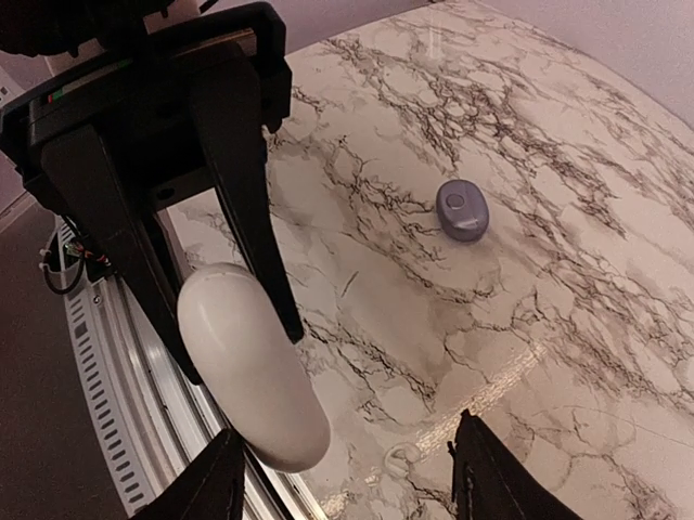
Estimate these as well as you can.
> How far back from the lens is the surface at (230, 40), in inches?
The camera is 4.0 inches from the surface at (230, 40).
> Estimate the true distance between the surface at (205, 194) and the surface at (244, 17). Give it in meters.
I get 0.335 meters.
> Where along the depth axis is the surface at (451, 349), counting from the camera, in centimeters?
That's 28.8 centimeters.
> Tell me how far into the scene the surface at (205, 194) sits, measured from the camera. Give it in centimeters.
41.2 centimeters, roughly.
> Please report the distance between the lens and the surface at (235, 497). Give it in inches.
Looks like 3.2 inches.
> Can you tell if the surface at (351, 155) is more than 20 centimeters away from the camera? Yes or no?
yes
